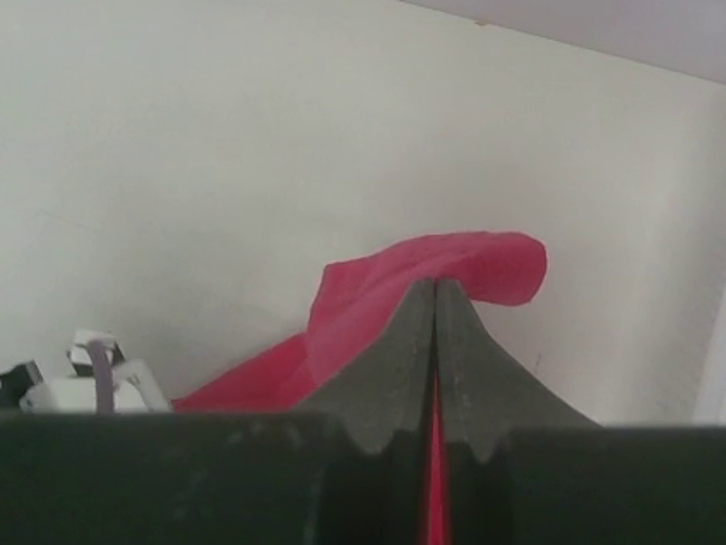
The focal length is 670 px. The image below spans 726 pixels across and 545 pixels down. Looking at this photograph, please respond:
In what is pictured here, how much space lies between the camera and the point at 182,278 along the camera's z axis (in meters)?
0.54

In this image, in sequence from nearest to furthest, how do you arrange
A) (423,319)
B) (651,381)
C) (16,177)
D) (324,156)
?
(423,319) < (651,381) < (324,156) < (16,177)

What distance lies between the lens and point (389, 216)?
0.51 meters

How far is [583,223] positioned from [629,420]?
14.4 cm

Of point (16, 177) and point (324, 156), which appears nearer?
point (324, 156)

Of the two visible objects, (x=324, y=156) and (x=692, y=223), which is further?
(x=324, y=156)

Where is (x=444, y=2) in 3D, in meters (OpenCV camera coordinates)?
(0.064, -0.215, 0.515)

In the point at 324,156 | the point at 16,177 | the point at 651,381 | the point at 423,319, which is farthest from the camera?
the point at 16,177

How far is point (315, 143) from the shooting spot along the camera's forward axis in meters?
0.54

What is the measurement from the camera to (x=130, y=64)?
58.2 centimetres

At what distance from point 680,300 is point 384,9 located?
0.33 m

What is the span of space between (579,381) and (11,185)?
0.48 m

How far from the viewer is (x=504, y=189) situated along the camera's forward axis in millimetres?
498

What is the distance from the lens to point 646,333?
0.46 meters

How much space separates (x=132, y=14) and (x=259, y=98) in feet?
0.48

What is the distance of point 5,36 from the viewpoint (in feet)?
2.01

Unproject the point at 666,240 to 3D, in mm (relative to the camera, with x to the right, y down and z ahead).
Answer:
(222, -23, 467)

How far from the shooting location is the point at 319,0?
0.56m

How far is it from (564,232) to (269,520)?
1.568 feet

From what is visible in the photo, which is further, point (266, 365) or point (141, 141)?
point (141, 141)

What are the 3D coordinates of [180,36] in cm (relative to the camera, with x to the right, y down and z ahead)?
(-15.5, -20.1, 57.7)

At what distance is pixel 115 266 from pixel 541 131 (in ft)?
1.15

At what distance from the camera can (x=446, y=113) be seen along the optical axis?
517 millimetres
